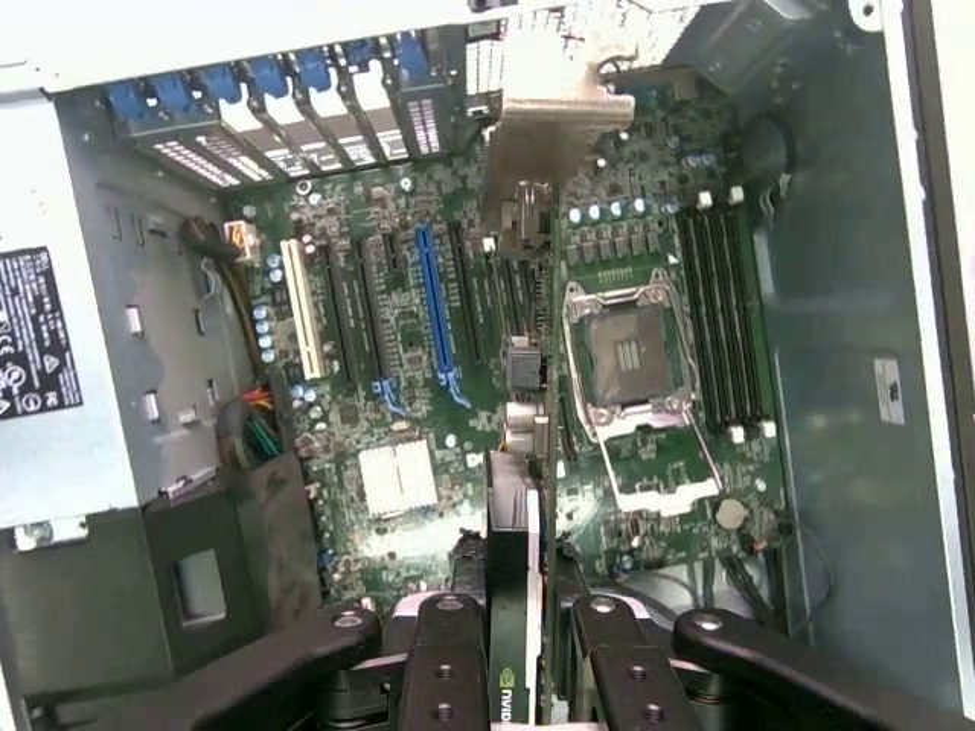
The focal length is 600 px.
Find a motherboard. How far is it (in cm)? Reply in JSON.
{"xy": [390, 305], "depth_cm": 38.2}
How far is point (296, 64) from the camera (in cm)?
25.7
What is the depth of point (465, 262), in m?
0.38
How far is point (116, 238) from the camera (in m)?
0.26
